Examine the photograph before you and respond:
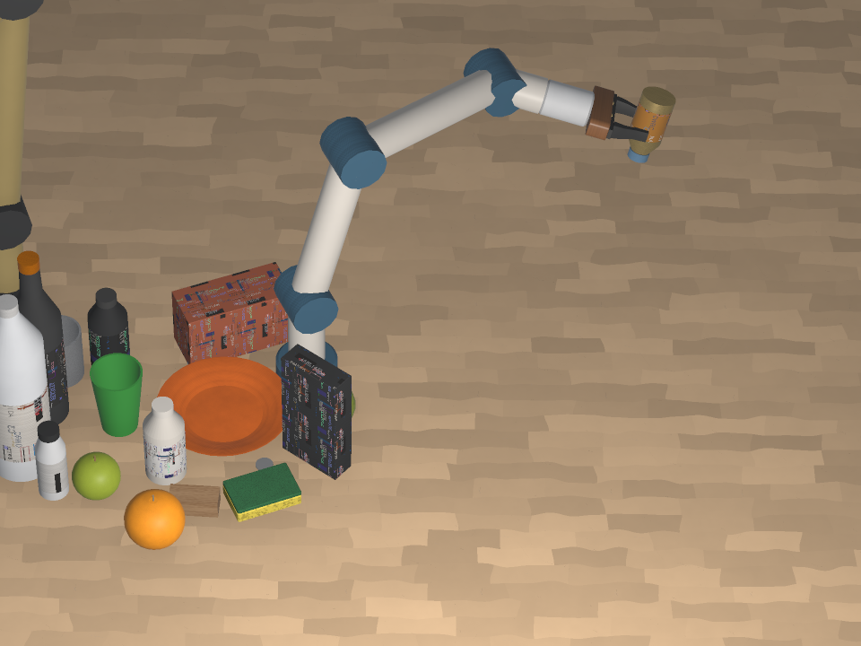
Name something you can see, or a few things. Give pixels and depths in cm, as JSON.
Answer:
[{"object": "block", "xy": [197, 499], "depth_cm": 461.8}, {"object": "cup", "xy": [117, 392], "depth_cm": 465.2}]

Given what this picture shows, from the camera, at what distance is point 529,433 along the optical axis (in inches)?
187.07

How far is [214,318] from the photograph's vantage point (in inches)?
187.85

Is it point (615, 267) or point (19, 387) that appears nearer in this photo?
point (19, 387)

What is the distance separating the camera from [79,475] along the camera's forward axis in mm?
4612

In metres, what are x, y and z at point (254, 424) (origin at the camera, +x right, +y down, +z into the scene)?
(-0.250, 0.144, 4.749)

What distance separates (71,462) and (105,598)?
0.26 meters

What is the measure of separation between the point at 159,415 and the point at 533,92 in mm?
704

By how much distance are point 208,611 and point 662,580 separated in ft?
2.03

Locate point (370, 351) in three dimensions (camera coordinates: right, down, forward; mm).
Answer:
(-86, 41, 4860)

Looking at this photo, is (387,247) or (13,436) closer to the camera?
(13,436)

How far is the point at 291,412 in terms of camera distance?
4.66m

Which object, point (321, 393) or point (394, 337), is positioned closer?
point (321, 393)

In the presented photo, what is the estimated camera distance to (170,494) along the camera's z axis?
4.57 m

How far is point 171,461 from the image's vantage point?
15.219ft

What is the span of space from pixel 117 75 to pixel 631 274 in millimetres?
902

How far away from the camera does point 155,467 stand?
464.8 centimetres

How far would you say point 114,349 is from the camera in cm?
478.0
